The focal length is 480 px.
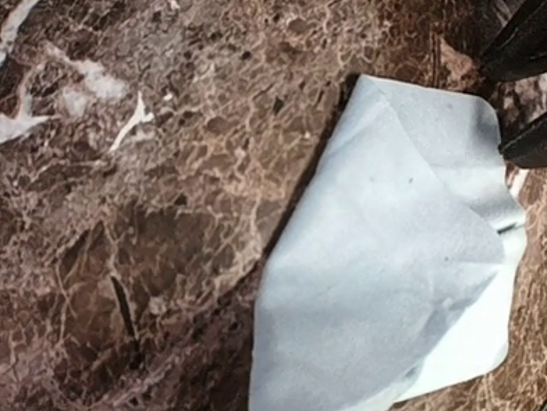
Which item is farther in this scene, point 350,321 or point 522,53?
point 522,53

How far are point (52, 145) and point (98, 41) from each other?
0.03m

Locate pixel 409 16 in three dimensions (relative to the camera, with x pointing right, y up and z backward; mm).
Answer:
(46, 64, -149)

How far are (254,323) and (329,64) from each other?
80mm

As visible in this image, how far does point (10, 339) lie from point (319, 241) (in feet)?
0.30

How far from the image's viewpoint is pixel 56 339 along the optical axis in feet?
0.39

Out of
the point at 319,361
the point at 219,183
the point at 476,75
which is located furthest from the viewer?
the point at 476,75

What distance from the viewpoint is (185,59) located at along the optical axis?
0.13 m

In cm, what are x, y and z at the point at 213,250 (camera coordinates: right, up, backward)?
(-1.6, -1.2, -13.1)

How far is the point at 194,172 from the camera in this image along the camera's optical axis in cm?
13.0

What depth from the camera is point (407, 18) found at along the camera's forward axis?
0.15 meters

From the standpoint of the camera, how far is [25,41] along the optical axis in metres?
0.12

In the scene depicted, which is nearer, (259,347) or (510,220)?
(259,347)

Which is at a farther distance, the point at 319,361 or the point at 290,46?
the point at 290,46

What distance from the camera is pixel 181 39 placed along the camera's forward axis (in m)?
0.13

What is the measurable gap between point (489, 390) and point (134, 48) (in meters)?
0.16

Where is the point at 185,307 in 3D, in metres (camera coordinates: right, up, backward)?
(-0.024, -0.028, -0.128)

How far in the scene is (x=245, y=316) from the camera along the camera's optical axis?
0.13 metres

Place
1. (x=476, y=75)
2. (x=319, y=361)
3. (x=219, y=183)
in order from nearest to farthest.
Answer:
1. (x=319, y=361)
2. (x=219, y=183)
3. (x=476, y=75)

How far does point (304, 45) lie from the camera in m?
0.14

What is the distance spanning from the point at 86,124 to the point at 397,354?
0.332ft

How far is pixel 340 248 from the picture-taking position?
131 millimetres

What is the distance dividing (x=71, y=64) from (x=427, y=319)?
120mm
